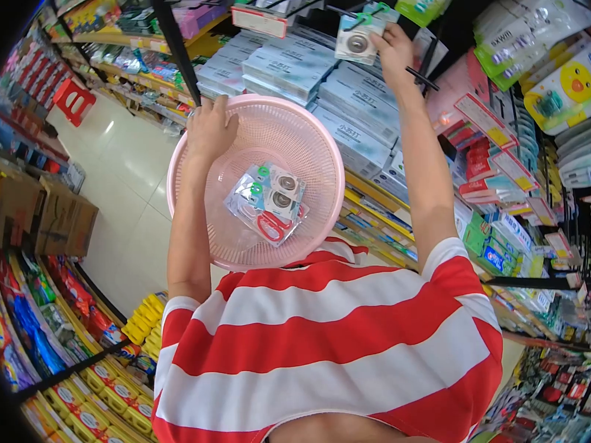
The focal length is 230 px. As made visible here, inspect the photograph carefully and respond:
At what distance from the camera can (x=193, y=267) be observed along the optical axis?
1.019 feet

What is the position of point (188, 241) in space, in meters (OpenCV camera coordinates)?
(-0.156, 0.029, 0.304)

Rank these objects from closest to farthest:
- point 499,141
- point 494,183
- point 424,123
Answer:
point 499,141
point 424,123
point 494,183

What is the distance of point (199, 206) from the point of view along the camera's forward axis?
0.317m

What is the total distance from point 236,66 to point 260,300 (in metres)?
0.579

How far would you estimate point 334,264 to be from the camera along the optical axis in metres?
0.330

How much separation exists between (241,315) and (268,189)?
0.876 ft

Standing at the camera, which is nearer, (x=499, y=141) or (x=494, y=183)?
(x=499, y=141)

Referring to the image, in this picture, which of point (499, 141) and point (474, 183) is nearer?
point (499, 141)

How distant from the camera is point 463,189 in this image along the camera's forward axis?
42.5cm

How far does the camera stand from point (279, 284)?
0.283 metres

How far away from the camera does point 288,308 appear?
242 mm

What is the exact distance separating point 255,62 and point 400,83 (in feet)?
1.063

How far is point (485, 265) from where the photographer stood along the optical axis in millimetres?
535

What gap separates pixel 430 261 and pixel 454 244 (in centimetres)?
3.8

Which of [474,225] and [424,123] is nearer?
[424,123]

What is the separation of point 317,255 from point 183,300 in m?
0.243

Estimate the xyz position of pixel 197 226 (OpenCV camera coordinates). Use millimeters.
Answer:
(-146, 7, 315)

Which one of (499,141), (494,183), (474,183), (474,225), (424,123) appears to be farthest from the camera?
(474,225)

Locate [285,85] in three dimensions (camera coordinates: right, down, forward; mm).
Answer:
(-28, -298, 435)

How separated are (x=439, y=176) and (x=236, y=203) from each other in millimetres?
373

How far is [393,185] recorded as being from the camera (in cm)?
53.9

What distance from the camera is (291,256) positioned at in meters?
0.415
